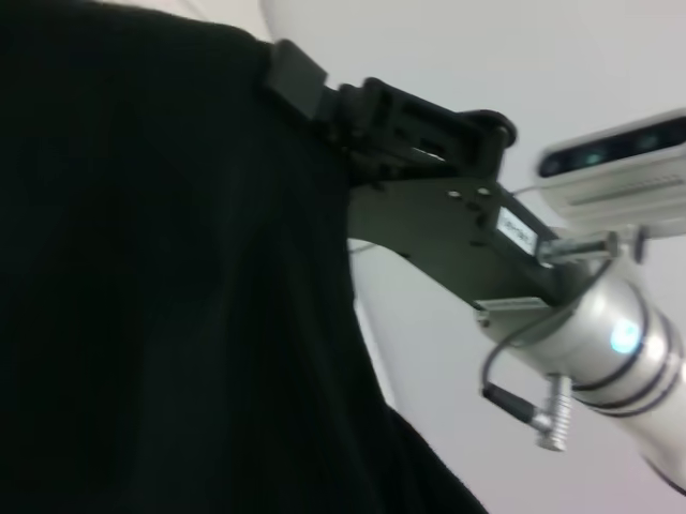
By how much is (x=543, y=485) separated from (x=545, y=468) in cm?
1.6

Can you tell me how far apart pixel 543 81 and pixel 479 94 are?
0.188 ft

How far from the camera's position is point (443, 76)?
2.048 feet

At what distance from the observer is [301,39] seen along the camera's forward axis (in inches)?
26.27

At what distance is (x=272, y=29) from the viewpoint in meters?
0.68

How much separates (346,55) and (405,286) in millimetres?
237

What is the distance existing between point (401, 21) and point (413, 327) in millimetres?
297

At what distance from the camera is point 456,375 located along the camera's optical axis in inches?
24.79

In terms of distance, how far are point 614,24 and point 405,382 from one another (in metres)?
0.38

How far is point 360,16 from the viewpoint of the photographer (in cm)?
64.4

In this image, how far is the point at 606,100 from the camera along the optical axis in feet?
1.92

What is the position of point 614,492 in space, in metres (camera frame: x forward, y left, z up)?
(0.586, -0.248, -0.206)

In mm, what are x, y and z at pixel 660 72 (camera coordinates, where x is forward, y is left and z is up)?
(571, -281, 164)

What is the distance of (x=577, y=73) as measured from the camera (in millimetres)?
590

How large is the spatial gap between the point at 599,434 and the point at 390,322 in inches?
8.37

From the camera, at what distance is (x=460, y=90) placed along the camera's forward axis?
24.42 inches

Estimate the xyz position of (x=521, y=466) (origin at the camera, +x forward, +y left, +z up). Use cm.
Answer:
(61.4, -17.3, -19.2)

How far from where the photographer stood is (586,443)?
597 mm
